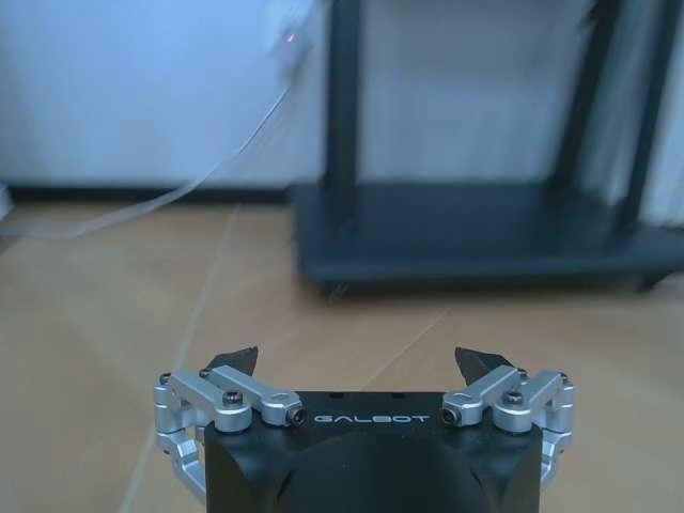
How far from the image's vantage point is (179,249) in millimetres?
815

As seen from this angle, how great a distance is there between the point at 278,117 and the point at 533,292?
0.639 meters

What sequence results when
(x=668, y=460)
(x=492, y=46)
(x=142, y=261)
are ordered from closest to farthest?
(x=668, y=460) → (x=142, y=261) → (x=492, y=46)

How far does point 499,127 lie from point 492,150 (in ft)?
0.176

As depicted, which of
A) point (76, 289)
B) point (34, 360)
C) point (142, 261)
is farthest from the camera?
point (142, 261)

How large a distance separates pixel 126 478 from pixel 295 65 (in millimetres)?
776

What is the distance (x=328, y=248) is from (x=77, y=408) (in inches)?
14.78

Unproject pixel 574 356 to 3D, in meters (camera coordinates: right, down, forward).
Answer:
(0.327, 0.133, 0.572)

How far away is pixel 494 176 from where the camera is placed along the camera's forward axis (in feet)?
3.396

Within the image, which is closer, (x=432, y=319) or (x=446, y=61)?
(x=432, y=319)

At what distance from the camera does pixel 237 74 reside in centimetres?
88.8

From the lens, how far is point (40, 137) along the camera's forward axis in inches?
36.07

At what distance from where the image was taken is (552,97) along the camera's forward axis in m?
0.963

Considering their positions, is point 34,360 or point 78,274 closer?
point 34,360

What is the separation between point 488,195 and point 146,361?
28.86 inches

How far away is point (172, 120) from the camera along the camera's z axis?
3.021 ft

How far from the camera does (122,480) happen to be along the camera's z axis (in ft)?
1.272

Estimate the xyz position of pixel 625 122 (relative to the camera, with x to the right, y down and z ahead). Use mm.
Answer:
(612, -291, 878)

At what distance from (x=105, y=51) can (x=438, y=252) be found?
2.571 feet

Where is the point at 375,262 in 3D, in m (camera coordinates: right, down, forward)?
(0.056, 0.004, 0.607)

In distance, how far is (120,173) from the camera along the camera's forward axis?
96.6 centimetres

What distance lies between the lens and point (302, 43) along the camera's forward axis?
865 millimetres

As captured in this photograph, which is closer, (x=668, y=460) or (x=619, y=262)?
(x=668, y=460)
